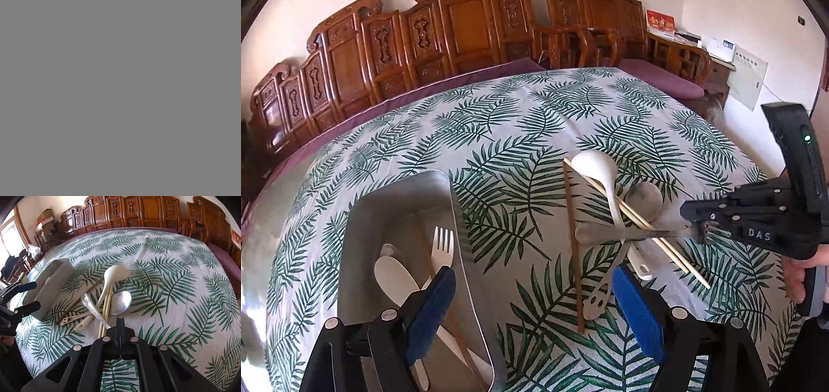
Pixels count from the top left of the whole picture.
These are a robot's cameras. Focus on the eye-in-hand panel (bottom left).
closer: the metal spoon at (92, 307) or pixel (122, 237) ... The metal spoon at (92, 307)
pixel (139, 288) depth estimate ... 7 inches
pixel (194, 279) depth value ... 7 inches
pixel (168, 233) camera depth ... 15 inches
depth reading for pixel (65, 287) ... 9 inches
